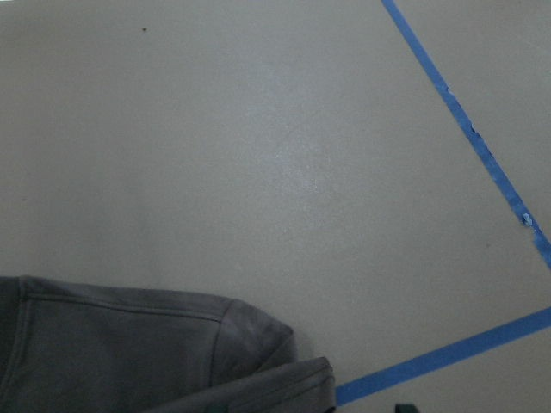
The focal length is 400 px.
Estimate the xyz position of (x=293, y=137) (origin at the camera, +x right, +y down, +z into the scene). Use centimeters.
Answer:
(1.3, -5.2, 30.1)

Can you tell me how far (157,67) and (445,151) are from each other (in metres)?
0.239

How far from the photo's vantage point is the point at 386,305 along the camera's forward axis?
247mm

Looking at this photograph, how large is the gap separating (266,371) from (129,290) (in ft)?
0.331

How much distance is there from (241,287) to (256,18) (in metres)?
0.242

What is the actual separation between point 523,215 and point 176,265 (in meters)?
0.236

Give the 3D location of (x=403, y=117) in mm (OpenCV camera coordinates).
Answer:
(98, -68, 306)

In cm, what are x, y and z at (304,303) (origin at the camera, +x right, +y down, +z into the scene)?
(1.7, 6.1, 24.9)

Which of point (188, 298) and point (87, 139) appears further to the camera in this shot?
point (87, 139)

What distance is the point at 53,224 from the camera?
27.6 cm

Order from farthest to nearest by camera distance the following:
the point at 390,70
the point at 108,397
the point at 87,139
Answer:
1. the point at 390,70
2. the point at 87,139
3. the point at 108,397

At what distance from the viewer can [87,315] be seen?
9.74 inches

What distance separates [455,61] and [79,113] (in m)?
0.308

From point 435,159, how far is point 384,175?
0.133ft

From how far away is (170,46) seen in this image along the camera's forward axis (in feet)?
1.127

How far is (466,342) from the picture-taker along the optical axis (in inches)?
9.33

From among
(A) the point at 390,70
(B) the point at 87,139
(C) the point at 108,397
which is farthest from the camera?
(A) the point at 390,70

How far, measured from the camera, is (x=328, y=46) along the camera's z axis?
13.35 inches

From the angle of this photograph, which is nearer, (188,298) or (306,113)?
(188,298)

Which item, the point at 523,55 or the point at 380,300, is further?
the point at 523,55

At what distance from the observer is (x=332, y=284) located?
25.4cm

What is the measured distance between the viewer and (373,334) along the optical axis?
240 mm

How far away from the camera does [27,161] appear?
0.975ft
